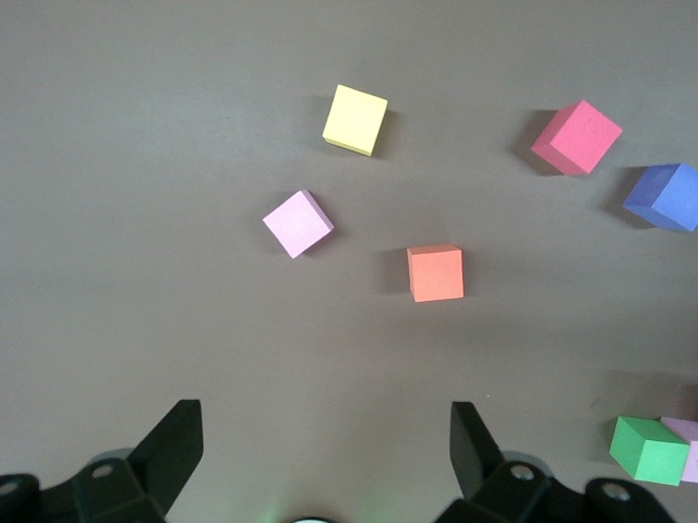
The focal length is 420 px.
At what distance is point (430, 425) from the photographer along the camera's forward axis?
2.061 ft

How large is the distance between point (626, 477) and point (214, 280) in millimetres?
680

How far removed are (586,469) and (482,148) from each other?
1.649 ft

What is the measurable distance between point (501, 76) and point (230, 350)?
1.718 ft

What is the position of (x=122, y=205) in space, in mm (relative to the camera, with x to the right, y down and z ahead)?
(-318, -84, 581)

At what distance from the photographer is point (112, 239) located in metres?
0.591

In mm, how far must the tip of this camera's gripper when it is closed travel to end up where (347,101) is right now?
411

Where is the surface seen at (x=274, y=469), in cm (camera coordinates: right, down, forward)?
(-12.1, 31.4, 65.0)

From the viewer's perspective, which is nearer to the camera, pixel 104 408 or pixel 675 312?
pixel 675 312

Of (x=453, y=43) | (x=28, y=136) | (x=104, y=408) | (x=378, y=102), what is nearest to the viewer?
(x=378, y=102)

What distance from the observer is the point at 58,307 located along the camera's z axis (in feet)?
2.009

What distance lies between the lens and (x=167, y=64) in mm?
545

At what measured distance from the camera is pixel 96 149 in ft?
1.865

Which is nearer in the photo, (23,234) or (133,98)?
(133,98)

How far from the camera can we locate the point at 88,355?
62.5 centimetres

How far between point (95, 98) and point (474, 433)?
634 millimetres

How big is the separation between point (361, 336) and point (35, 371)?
49.5 centimetres

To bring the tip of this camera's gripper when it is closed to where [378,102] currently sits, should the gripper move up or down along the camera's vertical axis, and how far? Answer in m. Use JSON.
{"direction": "up", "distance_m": 0.251}

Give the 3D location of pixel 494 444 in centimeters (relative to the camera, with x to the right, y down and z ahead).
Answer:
(4.1, 5.1, 12.0)

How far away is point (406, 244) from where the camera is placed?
57.9cm

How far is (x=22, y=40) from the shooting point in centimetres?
54.6

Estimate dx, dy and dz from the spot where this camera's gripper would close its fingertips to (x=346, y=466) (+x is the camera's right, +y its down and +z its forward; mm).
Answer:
(1, 246, 481)

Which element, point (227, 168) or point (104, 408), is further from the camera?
point (104, 408)

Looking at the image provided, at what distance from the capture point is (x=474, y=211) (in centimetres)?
56.8

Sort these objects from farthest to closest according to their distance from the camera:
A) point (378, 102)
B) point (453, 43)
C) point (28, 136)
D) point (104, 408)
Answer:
point (104, 408)
point (28, 136)
point (453, 43)
point (378, 102)

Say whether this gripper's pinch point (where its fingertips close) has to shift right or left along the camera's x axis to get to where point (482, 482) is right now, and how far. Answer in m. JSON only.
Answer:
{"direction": "right", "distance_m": 0.046}

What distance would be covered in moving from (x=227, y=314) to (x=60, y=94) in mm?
367
